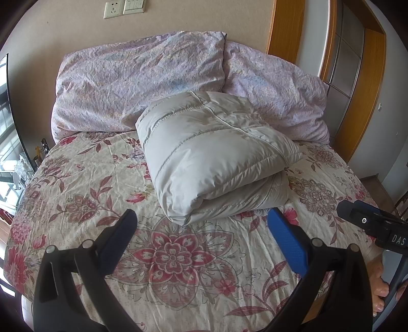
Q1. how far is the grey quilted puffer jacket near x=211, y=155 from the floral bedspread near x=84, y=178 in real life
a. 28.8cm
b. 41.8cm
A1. a

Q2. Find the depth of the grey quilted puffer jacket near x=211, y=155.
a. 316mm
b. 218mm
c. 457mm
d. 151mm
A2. b

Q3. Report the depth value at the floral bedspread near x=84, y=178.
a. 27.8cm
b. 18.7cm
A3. a

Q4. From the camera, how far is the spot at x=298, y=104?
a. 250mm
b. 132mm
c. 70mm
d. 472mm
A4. d

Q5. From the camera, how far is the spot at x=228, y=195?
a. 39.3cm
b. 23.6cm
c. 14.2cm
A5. b

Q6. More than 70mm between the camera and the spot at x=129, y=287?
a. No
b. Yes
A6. b

